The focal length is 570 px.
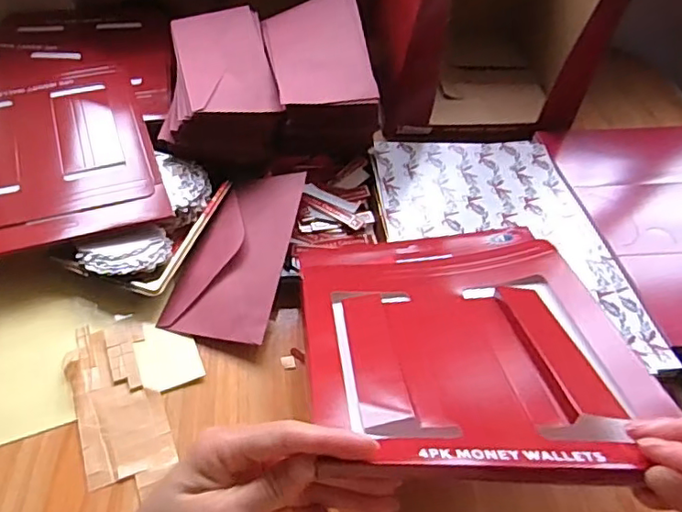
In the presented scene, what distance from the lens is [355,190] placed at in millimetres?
566

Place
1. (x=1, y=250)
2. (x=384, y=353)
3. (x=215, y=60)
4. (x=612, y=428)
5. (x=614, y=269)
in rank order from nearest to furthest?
(x=612, y=428) → (x=384, y=353) → (x=1, y=250) → (x=614, y=269) → (x=215, y=60)

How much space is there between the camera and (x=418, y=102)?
0.599 m

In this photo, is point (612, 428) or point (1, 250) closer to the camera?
point (612, 428)

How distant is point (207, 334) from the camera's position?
17.69 inches

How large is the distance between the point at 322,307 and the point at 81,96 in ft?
1.208

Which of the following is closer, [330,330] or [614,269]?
[330,330]

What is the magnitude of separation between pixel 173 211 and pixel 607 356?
0.347 metres

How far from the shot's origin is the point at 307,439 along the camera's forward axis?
29.7 centimetres

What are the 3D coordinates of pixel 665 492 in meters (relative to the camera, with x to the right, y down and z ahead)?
(0.150, 0.110, 0.311)

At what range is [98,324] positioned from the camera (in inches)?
17.65

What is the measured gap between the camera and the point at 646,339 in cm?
47.7

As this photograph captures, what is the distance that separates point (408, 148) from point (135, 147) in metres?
0.279

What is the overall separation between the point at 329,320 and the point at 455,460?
133 millimetres

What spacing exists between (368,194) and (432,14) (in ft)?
0.578

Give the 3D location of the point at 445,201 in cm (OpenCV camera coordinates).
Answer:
(9.3, -5.3, 55.1)

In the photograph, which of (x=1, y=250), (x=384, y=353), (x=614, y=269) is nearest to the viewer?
(x=384, y=353)

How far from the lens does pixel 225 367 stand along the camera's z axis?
0.440 meters

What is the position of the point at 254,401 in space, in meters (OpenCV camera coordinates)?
(-0.066, 0.105, 0.425)

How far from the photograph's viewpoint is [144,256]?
1.533 feet

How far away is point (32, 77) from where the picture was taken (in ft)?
1.910

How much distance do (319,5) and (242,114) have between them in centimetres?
18.9

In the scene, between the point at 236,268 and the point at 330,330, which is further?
the point at 236,268
